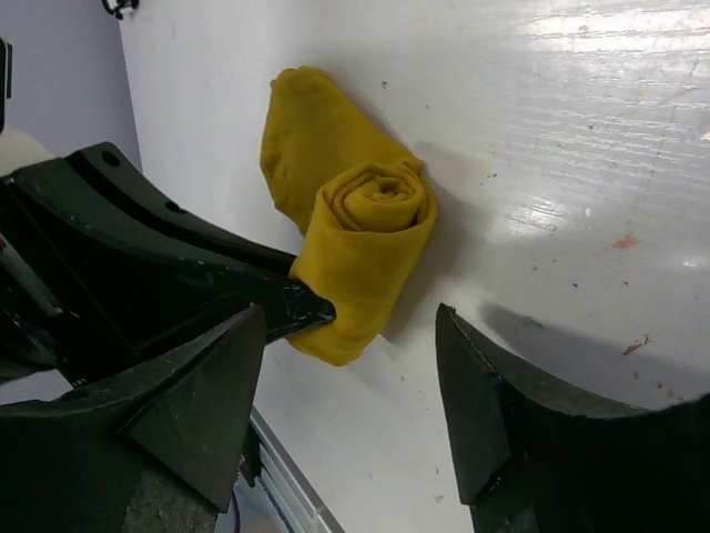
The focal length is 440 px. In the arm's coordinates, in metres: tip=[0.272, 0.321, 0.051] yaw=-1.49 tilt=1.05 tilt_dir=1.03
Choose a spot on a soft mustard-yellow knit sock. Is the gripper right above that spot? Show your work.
Soft mustard-yellow knit sock: at (346, 182)
Spot straight below the gripper: (434, 292)
Error right in the picture ~ -0.022 m
Error up in the picture ~ 0.042 m
Picture right, in the arm's axes = (cos(yaw), sin(yaw)) = (cos(-1.49), sin(-1.49)) = (0.081, -0.997)
Picture up, in the arm's axes = (-sin(yaw), cos(yaw)) = (0.997, 0.081)
Move = error right * picture right + error up * picture up = -0.022 * (0.081, -0.997) + 0.042 * (0.997, 0.081) = (0.040, 0.025) m
New position = tip + move = (0.272, 0.321) + (0.040, 0.025) = (0.312, 0.346) m
Length of the move = sqrt(0.040**2 + 0.025**2) = 0.047 m
Lined up (within 0.02 m)? 0.047 >= 0.02, so no
